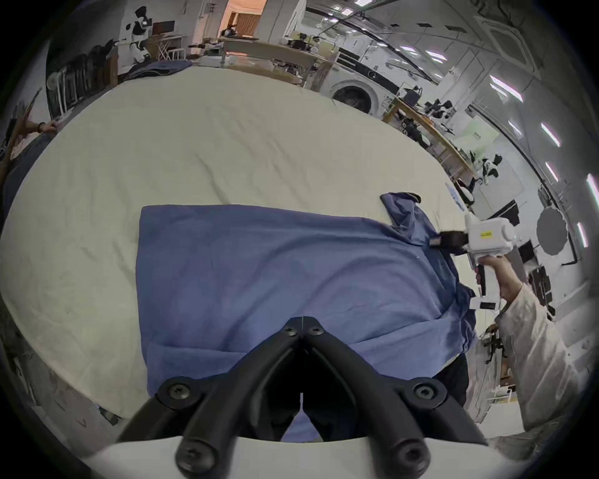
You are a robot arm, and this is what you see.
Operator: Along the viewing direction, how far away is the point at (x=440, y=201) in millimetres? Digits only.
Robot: 583
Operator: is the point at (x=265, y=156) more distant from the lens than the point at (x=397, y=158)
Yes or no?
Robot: No
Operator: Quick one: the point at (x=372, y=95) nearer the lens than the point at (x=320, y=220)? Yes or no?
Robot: No
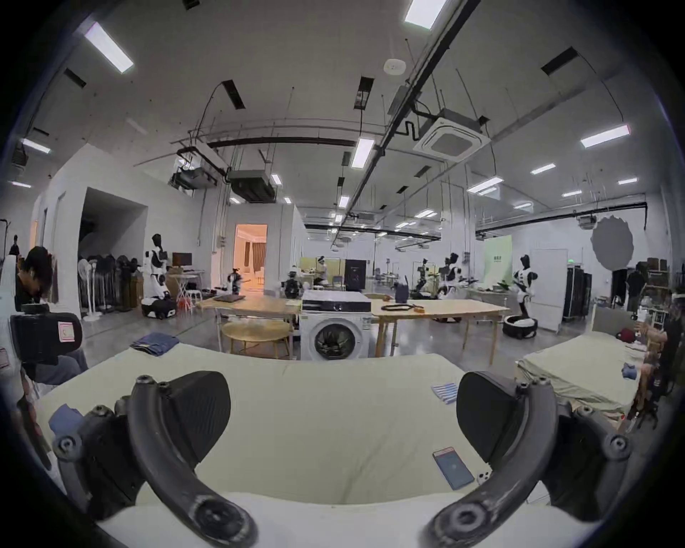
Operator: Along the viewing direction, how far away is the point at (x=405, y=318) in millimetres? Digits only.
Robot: 1732
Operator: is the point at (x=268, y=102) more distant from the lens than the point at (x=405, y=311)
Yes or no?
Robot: Yes
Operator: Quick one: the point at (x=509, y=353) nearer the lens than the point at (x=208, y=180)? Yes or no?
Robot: Yes
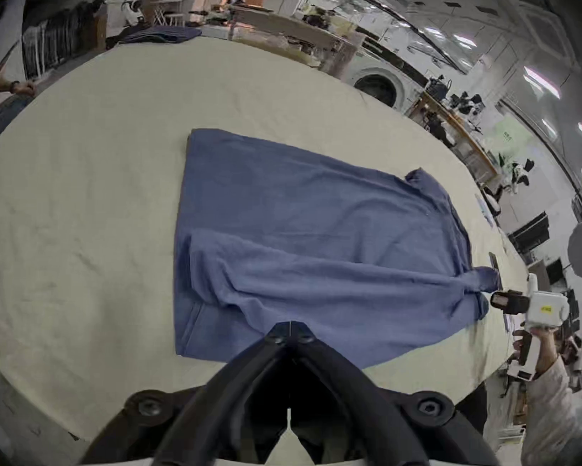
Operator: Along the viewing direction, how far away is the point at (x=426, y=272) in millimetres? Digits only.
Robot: 301
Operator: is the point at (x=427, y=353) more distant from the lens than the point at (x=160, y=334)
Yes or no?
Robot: Yes
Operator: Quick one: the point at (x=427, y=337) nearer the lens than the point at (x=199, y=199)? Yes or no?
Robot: No
